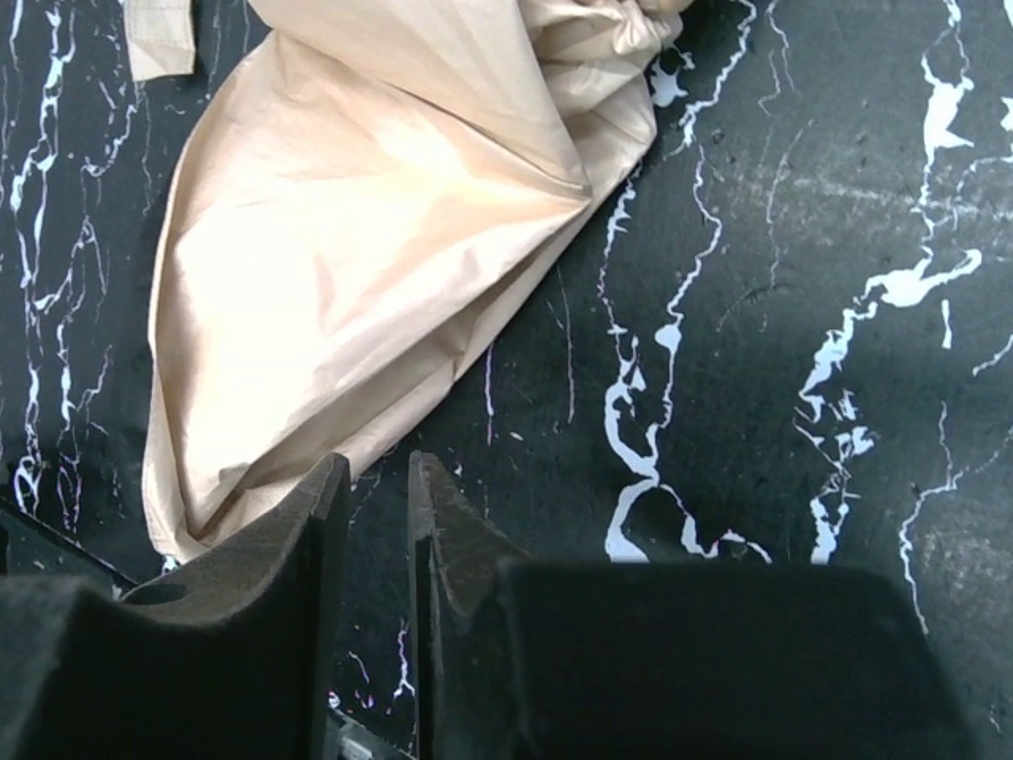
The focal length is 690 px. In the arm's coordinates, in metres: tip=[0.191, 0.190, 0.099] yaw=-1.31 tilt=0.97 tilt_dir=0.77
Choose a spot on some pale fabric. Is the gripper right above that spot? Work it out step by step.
Pale fabric: pixel (160, 38)
Spot straight below the gripper: (540, 426)
Offset right in the image ≈ -0.177 m
Offset up in the image ≈ 0.163 m
Image right, in the arm's axes = (cos(yaw), sin(yaw)) = (cos(-1.31), sin(-1.31)) = (0.258, -0.966)
Image up, in the arm's axes = (-sin(yaw), cos(yaw)) = (0.966, 0.258)
Move = offset right * image right + offset up * image up = -0.177 * (0.258, -0.966) + 0.163 * (0.966, 0.258) = (0.112, 0.213) m
Target = tip + move = (0.191, 0.190) + (0.112, 0.213) = (0.303, 0.403) m
Length of the move = sqrt(0.112^2 + 0.213^2) = 0.241 m
Lined up (within 0.02 m)? 0.241 >= 0.02, so no
